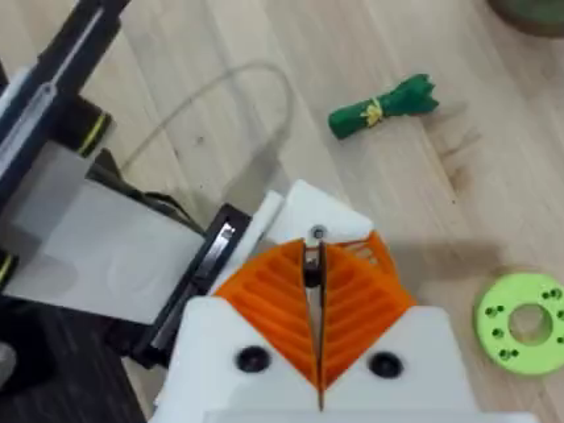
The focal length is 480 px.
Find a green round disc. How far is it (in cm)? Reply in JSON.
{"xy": [535, 357], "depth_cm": 41.5}
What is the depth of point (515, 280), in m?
0.420
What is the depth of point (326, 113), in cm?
46.1
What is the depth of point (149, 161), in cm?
47.5
